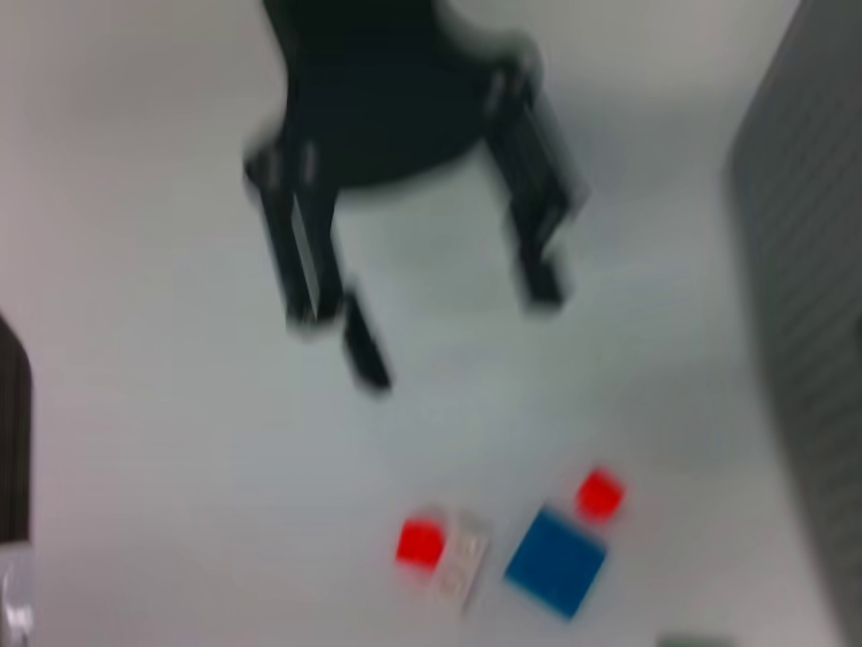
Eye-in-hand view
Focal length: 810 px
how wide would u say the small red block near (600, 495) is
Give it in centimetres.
1.7 cm wide.
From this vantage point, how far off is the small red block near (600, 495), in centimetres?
Roughly 33.8 cm.
